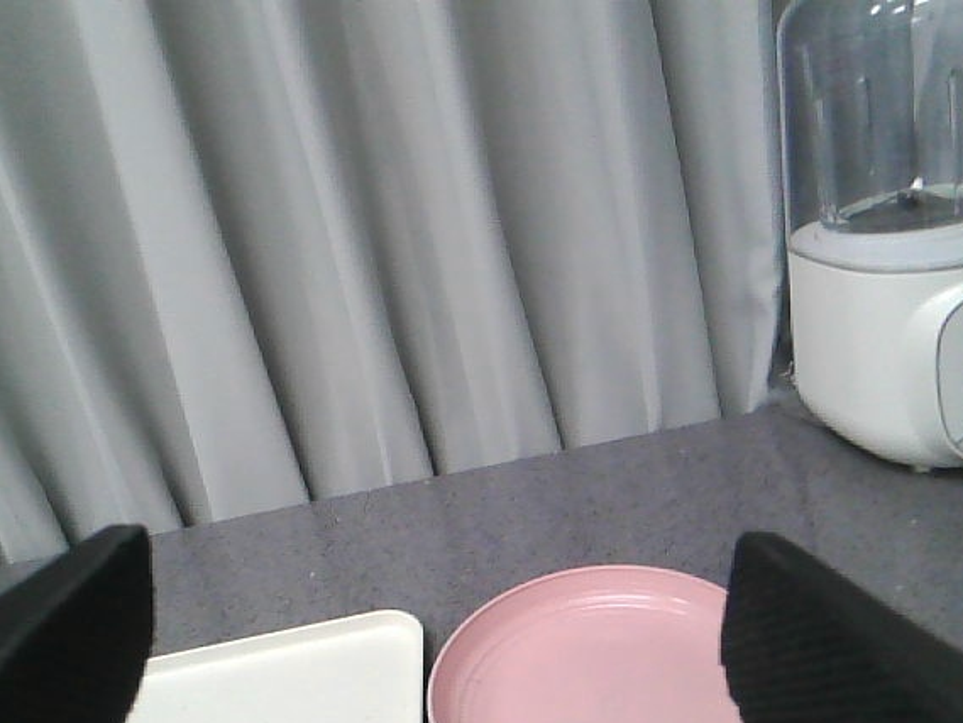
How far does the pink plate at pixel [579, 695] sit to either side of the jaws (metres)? I'd say 0.081 m to the right.
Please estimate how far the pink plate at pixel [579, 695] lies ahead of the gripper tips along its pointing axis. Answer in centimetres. Still 29.3 cm.
